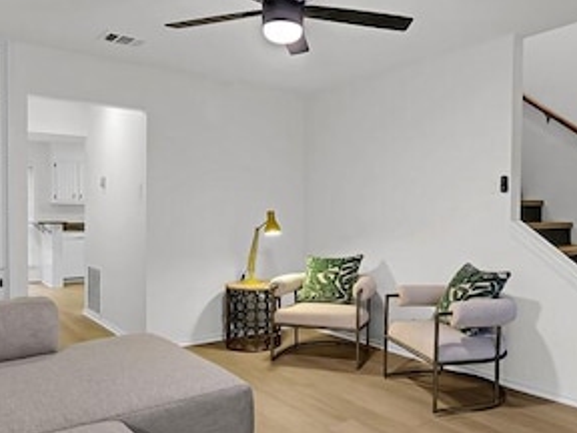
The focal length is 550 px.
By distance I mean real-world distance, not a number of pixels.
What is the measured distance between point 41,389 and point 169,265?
2676 millimetres

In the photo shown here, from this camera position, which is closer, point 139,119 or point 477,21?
point 477,21

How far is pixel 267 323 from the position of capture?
495cm

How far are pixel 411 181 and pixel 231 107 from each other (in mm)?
1823

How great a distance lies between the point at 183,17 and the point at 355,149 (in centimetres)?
200

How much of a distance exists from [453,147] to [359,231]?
4.00 ft

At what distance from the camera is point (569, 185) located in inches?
170

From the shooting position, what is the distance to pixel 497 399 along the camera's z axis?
3324 mm

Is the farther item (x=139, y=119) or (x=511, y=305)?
(x=139, y=119)

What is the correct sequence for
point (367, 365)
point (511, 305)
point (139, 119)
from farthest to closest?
1. point (139, 119)
2. point (367, 365)
3. point (511, 305)

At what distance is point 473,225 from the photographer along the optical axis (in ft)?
13.1

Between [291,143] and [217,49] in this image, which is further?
[291,143]

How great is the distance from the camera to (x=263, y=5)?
9.14 feet

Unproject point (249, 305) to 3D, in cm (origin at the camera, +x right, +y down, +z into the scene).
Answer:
(-33, 81, 494)

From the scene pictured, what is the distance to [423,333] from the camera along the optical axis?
3.50 meters

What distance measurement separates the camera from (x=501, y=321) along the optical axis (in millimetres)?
3254

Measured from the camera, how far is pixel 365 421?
9.97ft

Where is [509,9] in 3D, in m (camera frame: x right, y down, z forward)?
(1.33, -1.21, 3.35)

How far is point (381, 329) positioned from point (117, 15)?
3113mm

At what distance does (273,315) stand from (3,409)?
8.57 feet

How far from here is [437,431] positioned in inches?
113

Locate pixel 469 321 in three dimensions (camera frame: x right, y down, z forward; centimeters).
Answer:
(109, 63, 319)

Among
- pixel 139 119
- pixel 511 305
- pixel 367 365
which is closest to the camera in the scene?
pixel 511 305
